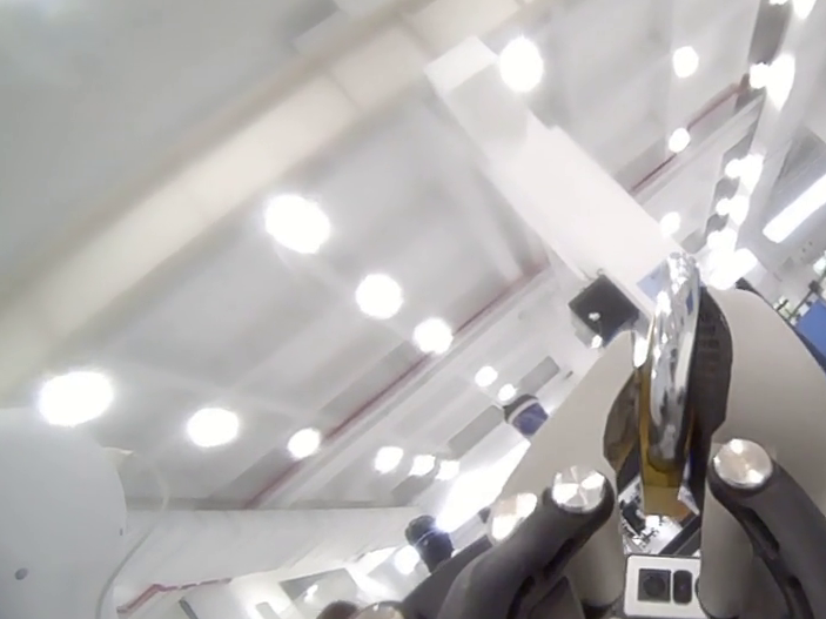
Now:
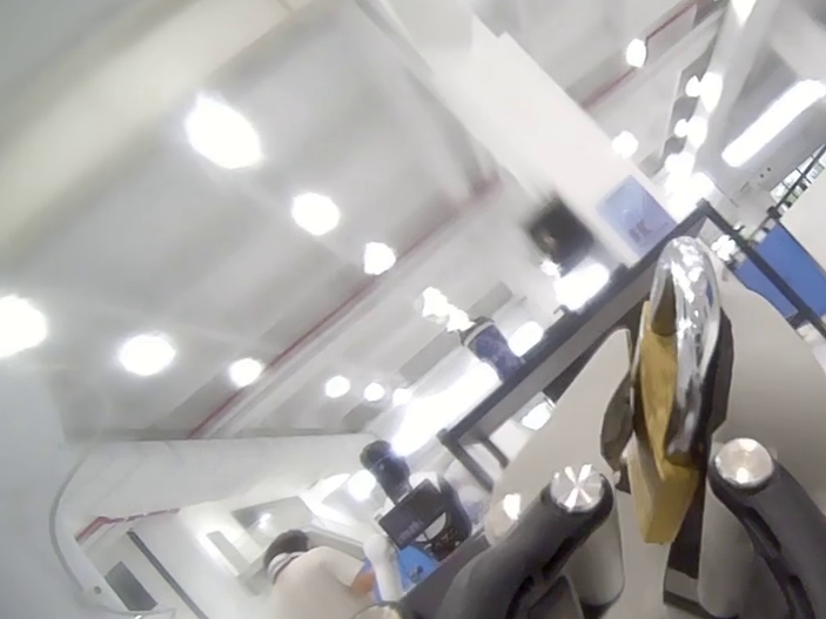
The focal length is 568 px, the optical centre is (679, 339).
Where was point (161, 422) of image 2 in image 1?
[221, 492]
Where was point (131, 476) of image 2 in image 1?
[187, 544]
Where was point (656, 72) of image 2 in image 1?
[698, 156]
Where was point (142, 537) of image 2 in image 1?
[193, 606]
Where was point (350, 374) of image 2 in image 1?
[401, 446]
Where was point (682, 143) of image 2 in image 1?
[724, 221]
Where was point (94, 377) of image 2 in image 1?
[162, 449]
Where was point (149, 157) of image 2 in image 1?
[229, 242]
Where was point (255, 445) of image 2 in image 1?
[307, 517]
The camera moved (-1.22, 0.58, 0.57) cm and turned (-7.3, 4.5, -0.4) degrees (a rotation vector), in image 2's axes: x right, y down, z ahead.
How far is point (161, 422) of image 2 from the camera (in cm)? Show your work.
In image 1: (221, 492)
Lens distortion: too large to triangulate
Depth by eye ≈ 466.5 cm
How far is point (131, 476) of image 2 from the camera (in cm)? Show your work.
In image 1: (187, 544)
Lens distortion: too large to triangulate
Depth by eye ≈ 437.6 cm
